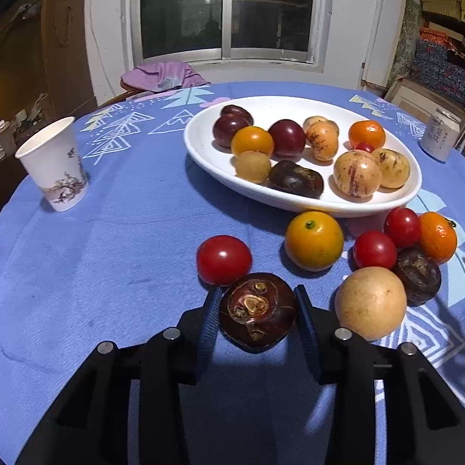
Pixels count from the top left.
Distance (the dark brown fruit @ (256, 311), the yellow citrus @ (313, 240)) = 2.0 inches.
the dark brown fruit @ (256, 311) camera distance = 4.0 inches.
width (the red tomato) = 1.2 inches.
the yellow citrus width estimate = 1.4 inches.
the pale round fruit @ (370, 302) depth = 4.0 inches.
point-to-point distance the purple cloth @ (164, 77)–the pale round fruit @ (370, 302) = 42.6 inches.
